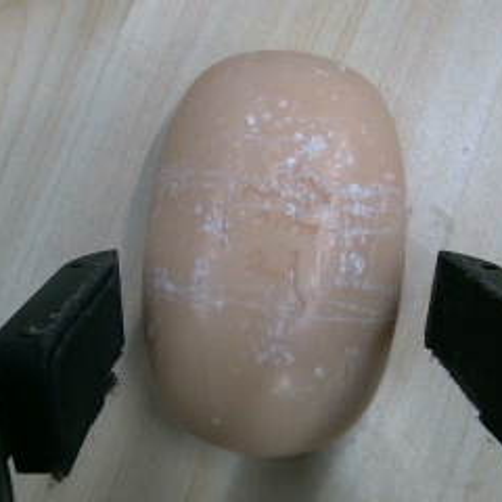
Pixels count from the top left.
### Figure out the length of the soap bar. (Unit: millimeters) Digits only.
87

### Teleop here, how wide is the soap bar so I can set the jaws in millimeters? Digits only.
55

